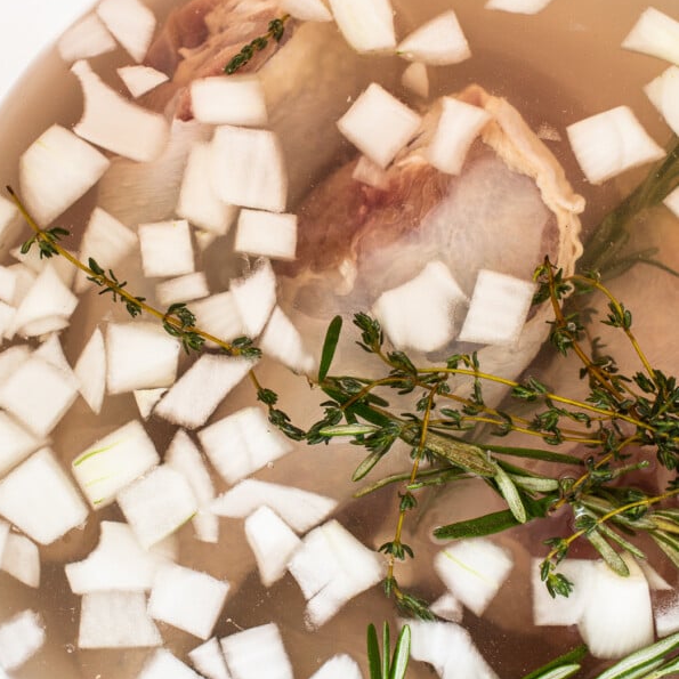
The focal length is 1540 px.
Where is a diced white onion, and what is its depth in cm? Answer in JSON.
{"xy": [39, 499], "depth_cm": 35.0}
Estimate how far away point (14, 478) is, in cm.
35.2
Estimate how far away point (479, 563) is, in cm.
33.5
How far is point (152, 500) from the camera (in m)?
0.342
